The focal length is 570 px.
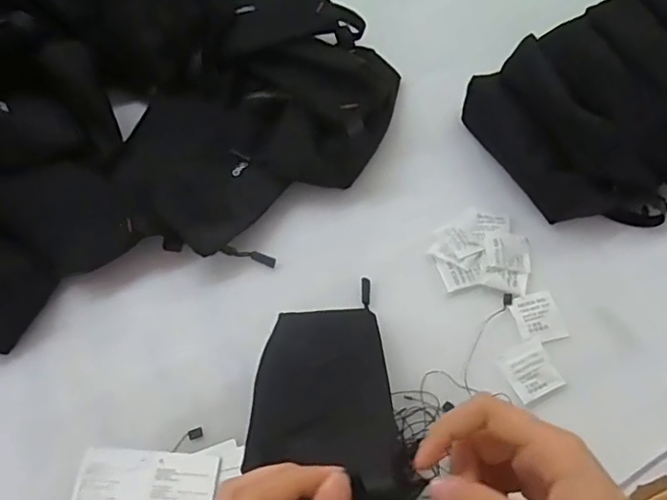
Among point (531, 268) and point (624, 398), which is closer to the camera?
point (624, 398)

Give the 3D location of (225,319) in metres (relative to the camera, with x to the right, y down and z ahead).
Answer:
(-0.093, 0.060, 0.493)

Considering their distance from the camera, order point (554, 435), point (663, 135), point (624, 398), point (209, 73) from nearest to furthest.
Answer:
point (554, 435) → point (624, 398) → point (663, 135) → point (209, 73)

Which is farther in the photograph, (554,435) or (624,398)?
(624,398)

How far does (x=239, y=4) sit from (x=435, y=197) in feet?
0.965

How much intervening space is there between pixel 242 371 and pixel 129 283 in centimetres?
13.3

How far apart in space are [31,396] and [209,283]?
167mm

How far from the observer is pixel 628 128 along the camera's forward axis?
495 mm

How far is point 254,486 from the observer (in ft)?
0.852

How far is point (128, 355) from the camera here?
1.580 feet

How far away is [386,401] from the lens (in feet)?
1.307

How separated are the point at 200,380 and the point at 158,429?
0.048 metres

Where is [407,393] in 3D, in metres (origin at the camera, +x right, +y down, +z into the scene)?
(0.059, 0.114, 0.446)

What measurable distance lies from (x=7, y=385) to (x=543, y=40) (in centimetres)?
57.6

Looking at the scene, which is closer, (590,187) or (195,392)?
(195,392)

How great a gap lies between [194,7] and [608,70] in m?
0.404

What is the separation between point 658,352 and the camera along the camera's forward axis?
449 millimetres

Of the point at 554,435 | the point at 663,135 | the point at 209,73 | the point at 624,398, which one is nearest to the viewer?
the point at 554,435

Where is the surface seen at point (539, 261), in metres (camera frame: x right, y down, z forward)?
(0.182, 0.011, 0.494)

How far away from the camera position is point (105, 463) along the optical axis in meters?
0.418

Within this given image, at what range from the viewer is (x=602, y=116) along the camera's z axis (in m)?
0.500

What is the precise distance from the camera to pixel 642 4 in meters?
0.529

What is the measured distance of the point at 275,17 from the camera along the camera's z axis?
0.607m
